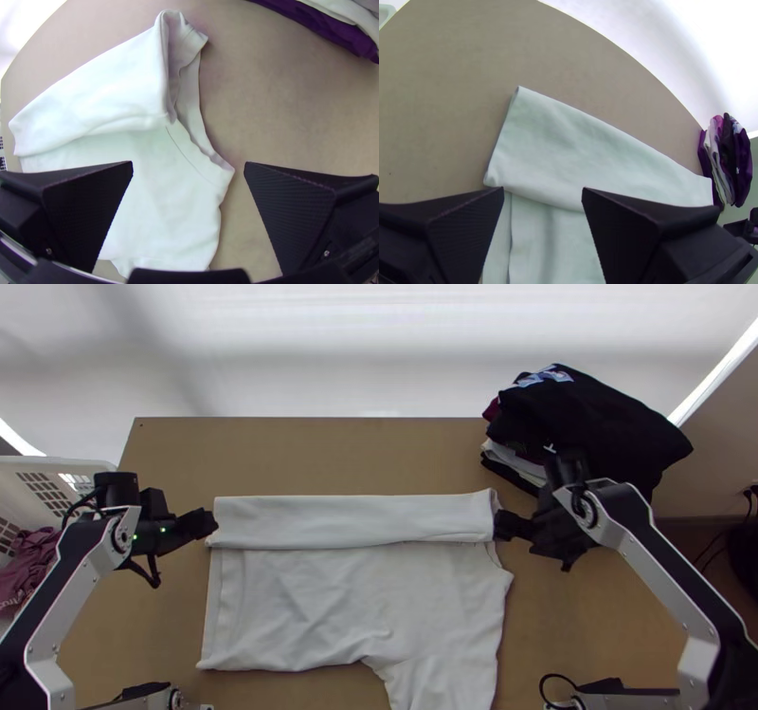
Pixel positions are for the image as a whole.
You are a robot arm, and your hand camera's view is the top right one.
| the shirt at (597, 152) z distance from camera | 26 cm |
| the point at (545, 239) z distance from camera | 19 cm |
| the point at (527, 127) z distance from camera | 21 cm |
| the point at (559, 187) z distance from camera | 21 cm |
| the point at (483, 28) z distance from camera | 21 cm |
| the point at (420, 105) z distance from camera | 15 cm |
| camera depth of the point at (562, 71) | 27 cm |
